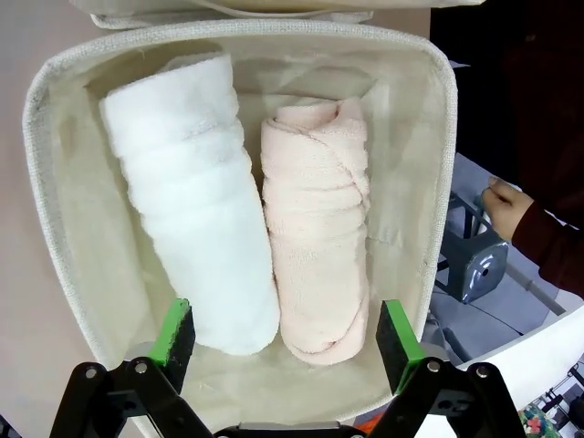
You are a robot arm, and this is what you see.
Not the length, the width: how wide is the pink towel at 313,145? 66 millimetres
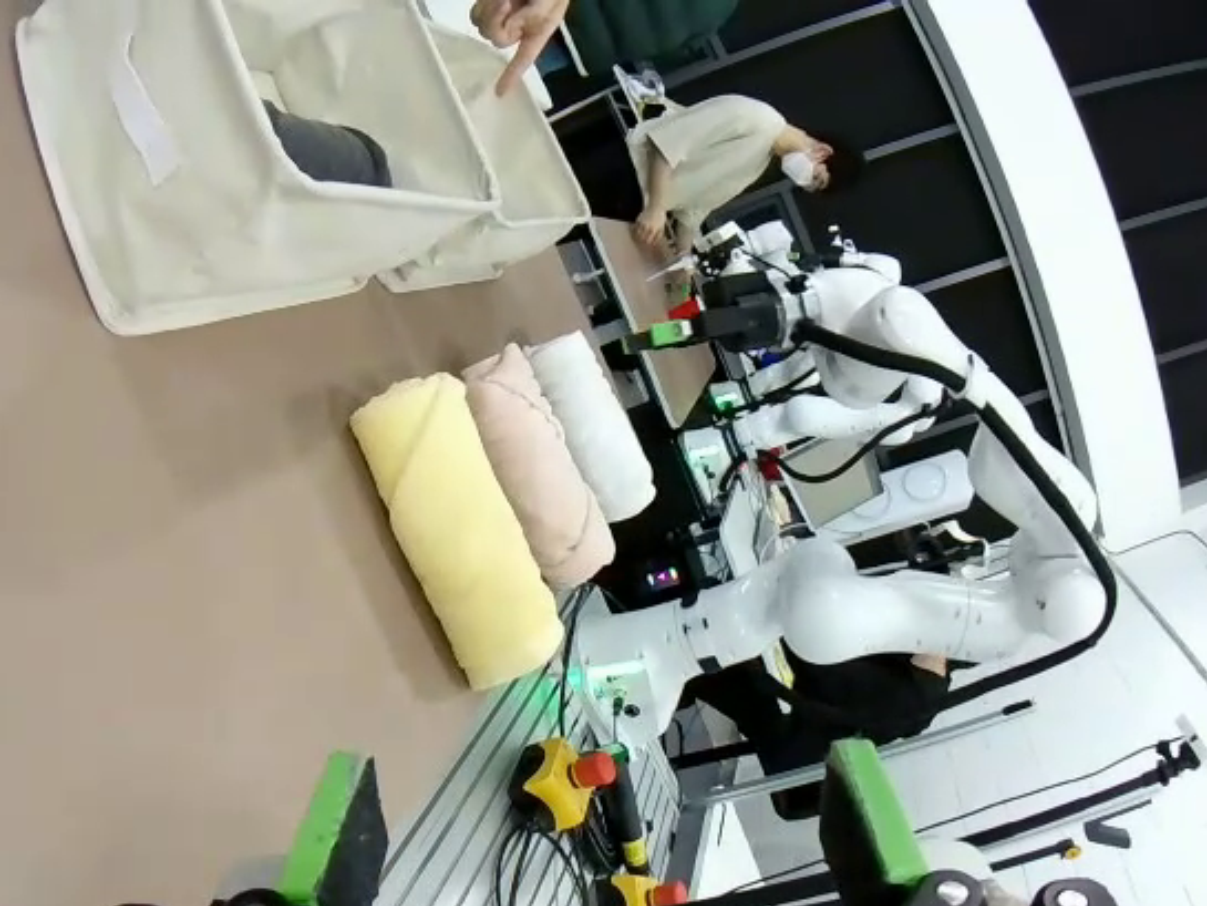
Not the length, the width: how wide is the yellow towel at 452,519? 79 millimetres
